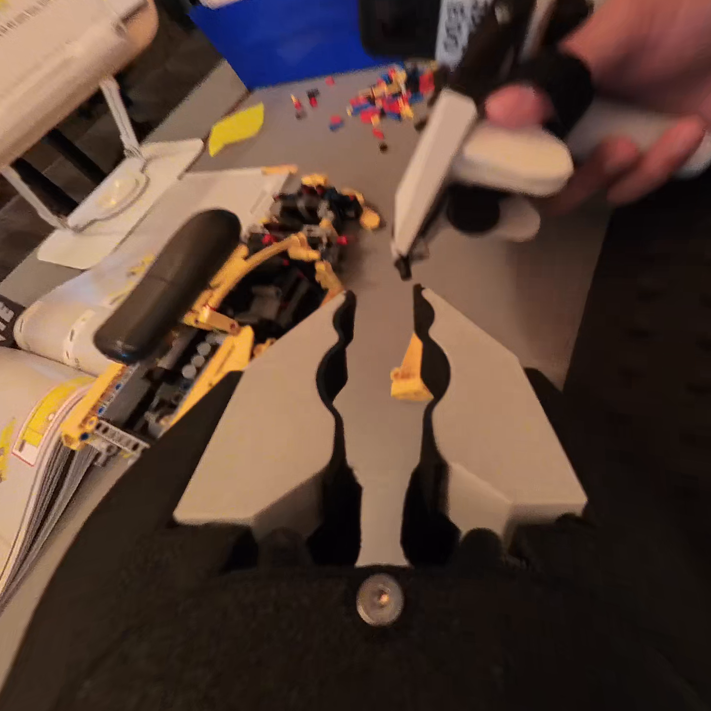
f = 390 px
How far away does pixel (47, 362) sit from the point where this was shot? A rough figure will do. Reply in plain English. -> The camera is separated from pixel (47, 362) by 35 centimetres.
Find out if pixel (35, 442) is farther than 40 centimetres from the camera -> no
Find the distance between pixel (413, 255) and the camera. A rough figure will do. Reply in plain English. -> The range from the camera to pixel (413, 255) is 16 centimetres.
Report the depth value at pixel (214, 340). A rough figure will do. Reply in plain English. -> The distance between the camera and pixel (214, 340) comes out to 25 centimetres.
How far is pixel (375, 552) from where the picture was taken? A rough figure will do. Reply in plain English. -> The distance from the camera to pixel (375, 552) is 19 centimetres.
